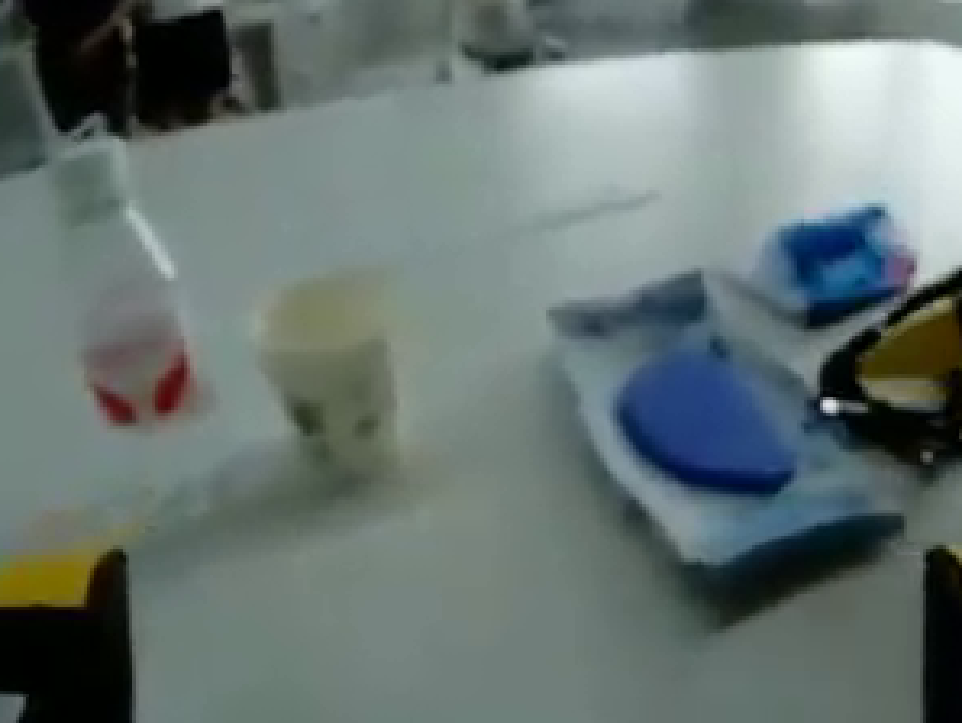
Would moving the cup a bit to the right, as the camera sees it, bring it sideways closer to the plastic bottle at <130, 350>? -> no
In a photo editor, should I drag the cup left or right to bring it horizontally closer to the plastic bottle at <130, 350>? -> left
